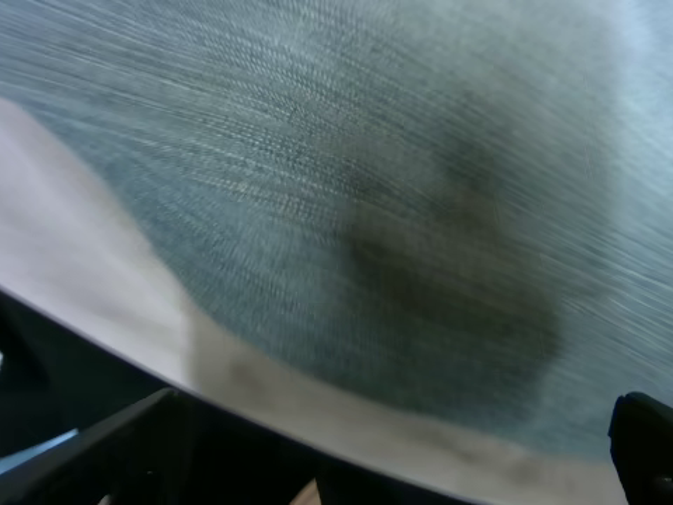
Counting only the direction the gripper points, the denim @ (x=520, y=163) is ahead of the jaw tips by 0.050 m.
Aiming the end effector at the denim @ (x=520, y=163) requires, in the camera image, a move up.
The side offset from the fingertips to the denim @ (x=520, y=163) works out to 0.033 m right.
